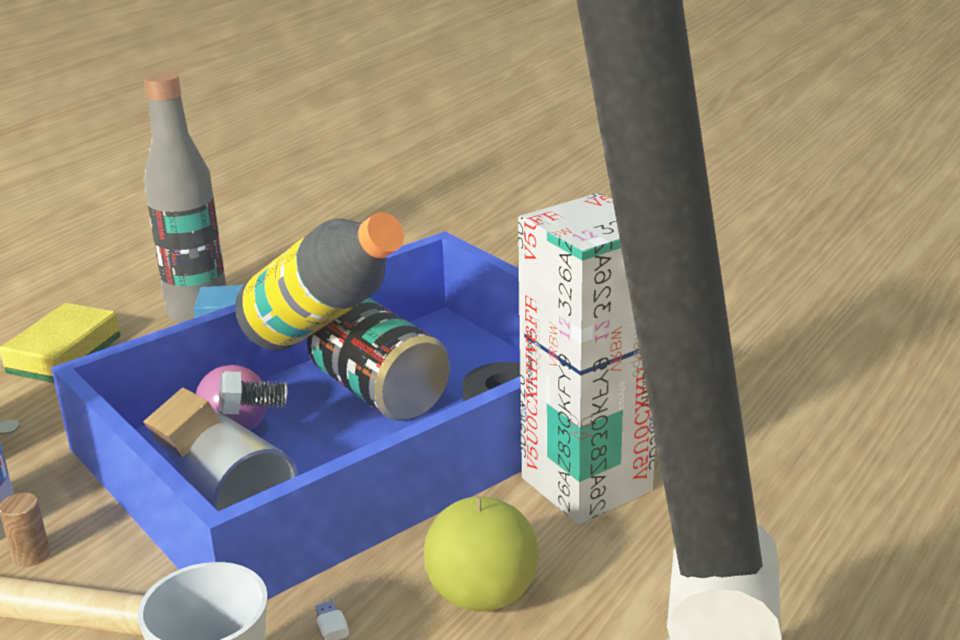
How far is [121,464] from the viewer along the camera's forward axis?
33.69 inches

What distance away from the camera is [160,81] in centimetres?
104.5

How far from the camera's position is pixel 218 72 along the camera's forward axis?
6.128ft

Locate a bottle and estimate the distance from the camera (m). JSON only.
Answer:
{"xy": [317, 280], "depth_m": 0.879}

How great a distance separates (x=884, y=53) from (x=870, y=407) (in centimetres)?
104.5

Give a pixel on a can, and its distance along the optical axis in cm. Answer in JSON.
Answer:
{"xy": [382, 360], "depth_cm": 93.8}

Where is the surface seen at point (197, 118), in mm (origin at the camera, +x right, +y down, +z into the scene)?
(-393, -280, 1675)

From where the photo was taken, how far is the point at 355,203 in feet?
4.559

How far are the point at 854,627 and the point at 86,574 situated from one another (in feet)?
1.673

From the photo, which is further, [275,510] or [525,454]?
[525,454]

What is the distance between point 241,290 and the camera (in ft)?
3.216

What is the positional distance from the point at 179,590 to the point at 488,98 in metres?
1.130

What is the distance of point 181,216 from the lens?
1090 millimetres

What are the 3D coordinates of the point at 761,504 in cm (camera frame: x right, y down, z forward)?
(20.4, 13.4, 87.2)

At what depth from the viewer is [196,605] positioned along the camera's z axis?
717mm

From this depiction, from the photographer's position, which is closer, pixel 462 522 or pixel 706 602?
pixel 706 602

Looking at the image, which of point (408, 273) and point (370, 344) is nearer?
point (370, 344)

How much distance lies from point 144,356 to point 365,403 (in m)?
0.182

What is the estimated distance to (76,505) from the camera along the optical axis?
0.894 meters
